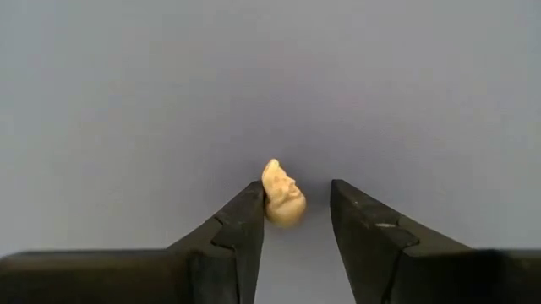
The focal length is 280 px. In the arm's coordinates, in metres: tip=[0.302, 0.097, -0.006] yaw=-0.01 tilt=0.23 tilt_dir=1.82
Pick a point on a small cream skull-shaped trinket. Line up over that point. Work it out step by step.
Small cream skull-shaped trinket: pixel (283, 194)
Spot straight below the gripper: (295, 196)
Gap right in the image ≈ -0.005 m
Gap up in the image ≈ 0.004 m
Image right, in the arm's axes = (cos(yaw), sin(yaw)) = (cos(-0.01), sin(-0.01)) = (1.000, -0.010)
Image up, in the arm's axes = (-sin(yaw), cos(yaw)) = (0.010, 1.000)
Move = gap right · image right + gap up · image up = -0.005 · (1.000, -0.010) + 0.004 · (0.010, 1.000) = (-0.005, 0.004) m
Goal = tip + move = (0.302, 0.097) + (-0.005, 0.004) = (0.297, 0.101) m
Distance to move = √((-0.005)² + 0.004²) = 0.006 m
Lined up to begin with (within 0.02 m)? 0.006 < 0.02, so yes
